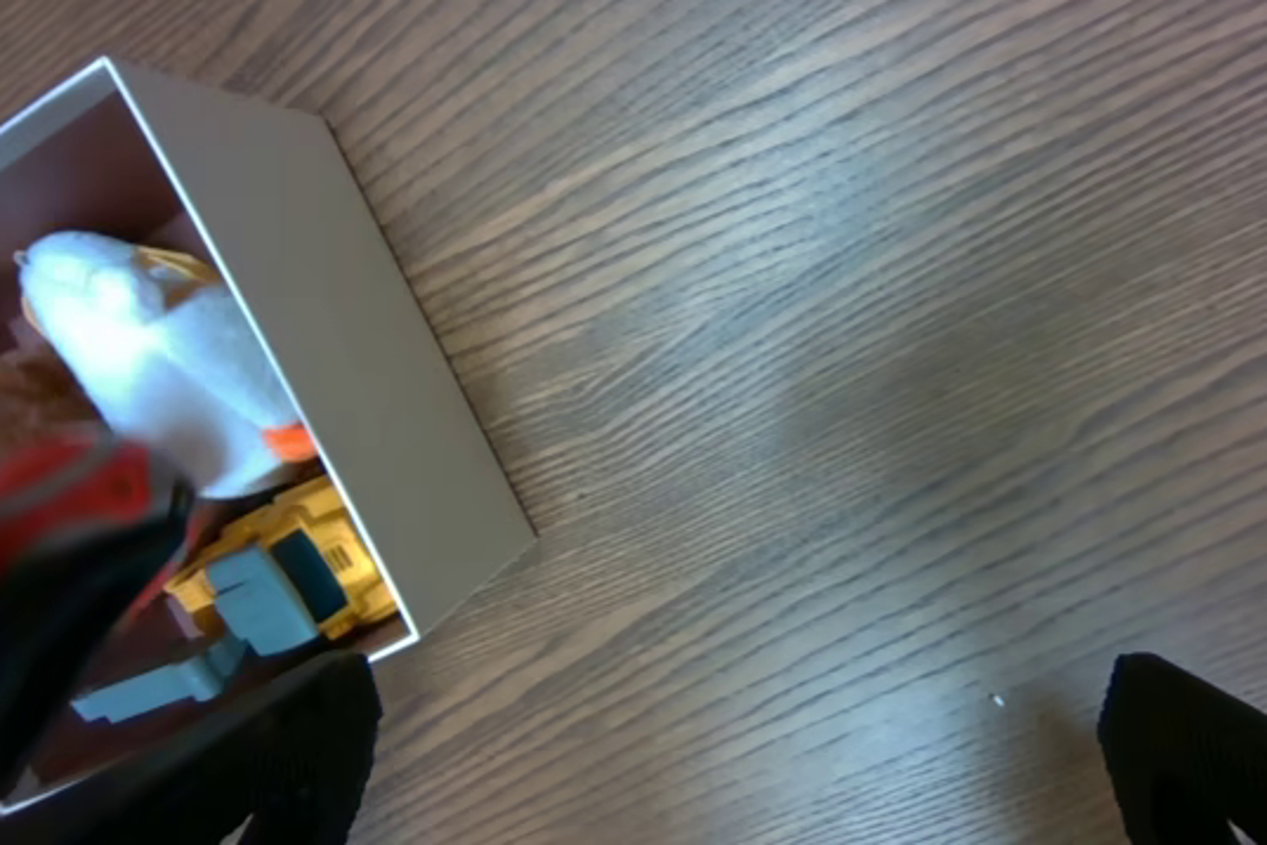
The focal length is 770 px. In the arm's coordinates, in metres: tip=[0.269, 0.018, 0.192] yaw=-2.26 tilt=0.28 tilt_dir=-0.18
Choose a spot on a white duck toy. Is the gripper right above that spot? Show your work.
White duck toy: at (133, 310)
Going straight down, the gripper lands at: (803, 410)
Offset right in the picture ≈ -0.224 m
Offset up in the picture ≈ 0.039 m
Picture right, in the arm's axes = (cos(yaw), sin(yaw)) = (cos(-2.26), sin(-2.26)) = (-0.636, -0.772)
Picture up, in the arm's axes = (-sin(yaw), cos(yaw)) = (0.772, -0.636)
Move = offset right × picture right + offset up × picture up = -0.224 × (-0.636, -0.772) + 0.039 × (0.772, -0.636) = (0.173, 0.148) m
Goal = tip + move = (0.269, 0.018) + (0.173, 0.148) = (0.442, 0.166) m
Length of the move = √(0.173² + 0.148²) = 0.228 m
Lined up (within 0.02 m)? 0.228 ≥ 0.02, so no
